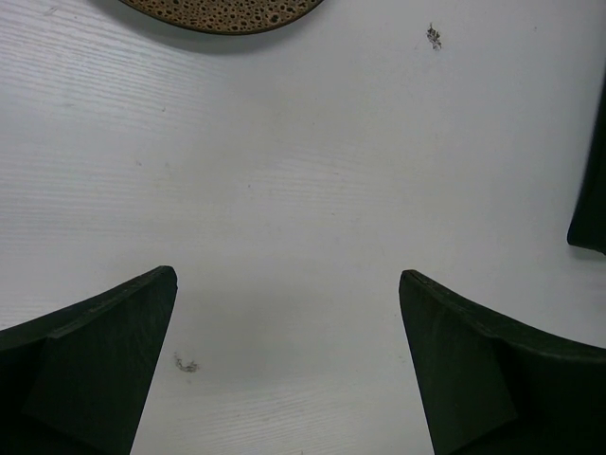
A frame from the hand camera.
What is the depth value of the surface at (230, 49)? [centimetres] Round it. About 27 centimetres
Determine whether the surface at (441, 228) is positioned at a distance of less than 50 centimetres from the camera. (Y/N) Y
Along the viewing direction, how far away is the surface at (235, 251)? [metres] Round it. About 0.29 metres
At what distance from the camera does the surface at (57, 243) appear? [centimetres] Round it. About 24 centimetres
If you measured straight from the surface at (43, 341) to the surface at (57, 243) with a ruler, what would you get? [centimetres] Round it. About 20 centimetres
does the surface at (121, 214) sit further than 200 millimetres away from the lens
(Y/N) Y
